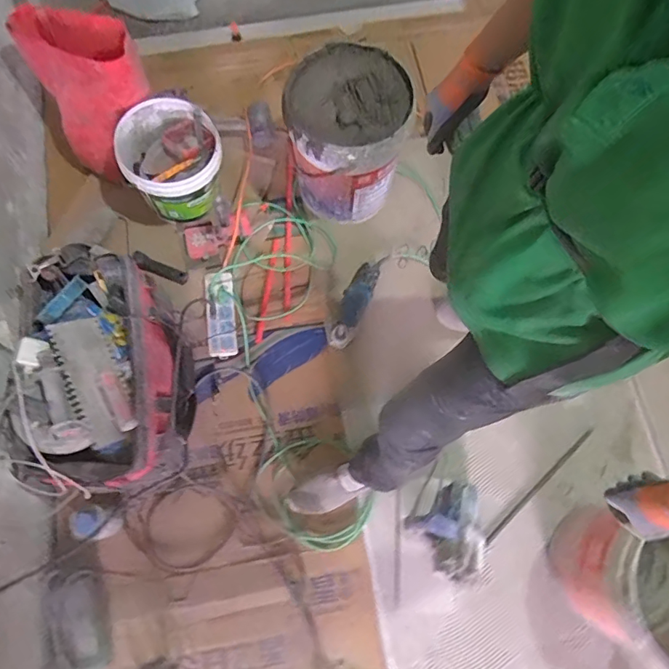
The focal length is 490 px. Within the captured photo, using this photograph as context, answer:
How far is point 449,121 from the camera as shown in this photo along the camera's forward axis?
0.654 metres

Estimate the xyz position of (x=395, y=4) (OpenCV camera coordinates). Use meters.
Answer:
(0.202, -1.086, 1.608)

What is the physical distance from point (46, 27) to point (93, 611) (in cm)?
134.4

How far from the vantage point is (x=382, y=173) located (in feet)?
3.901

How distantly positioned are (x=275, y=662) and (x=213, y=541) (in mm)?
294

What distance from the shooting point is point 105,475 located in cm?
97.6

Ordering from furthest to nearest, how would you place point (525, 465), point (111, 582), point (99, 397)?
point (525, 465) → point (111, 582) → point (99, 397)

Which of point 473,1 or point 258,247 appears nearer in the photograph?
point 258,247

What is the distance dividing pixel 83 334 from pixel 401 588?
909 mm

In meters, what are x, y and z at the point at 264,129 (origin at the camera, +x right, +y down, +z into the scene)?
(-0.205, -0.599, 1.428)

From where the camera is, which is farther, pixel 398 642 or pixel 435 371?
pixel 398 642

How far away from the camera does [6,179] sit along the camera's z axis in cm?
122.8

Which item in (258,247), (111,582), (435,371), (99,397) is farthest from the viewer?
(258,247)

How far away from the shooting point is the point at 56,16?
3.893 feet

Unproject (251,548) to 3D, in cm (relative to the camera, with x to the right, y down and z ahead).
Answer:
(-19.7, 50.7, 115.5)

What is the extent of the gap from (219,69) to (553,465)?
148.9 cm

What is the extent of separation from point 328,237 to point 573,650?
3.834 feet

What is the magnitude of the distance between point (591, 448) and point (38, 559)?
1308 mm

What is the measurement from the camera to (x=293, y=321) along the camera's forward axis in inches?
51.90

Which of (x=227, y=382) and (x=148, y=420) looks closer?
(x=148, y=420)

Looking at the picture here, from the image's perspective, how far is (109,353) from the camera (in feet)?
3.478

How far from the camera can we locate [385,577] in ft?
3.736

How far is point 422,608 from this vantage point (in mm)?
1116
